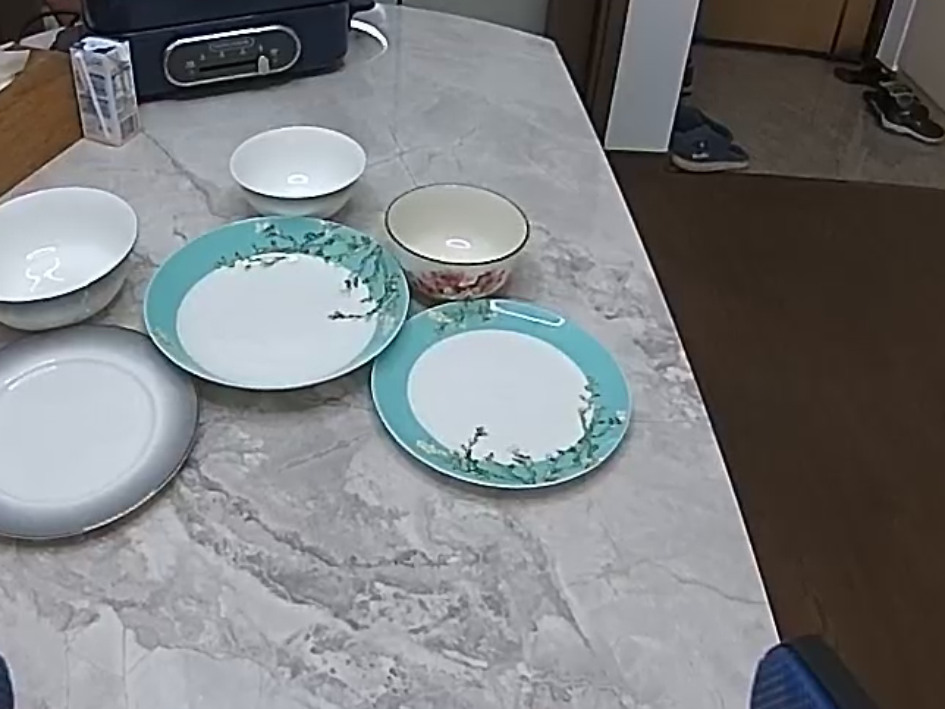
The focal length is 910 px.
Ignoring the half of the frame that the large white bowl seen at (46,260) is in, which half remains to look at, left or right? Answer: Right.
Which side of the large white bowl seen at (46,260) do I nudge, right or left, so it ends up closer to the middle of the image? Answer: Left.
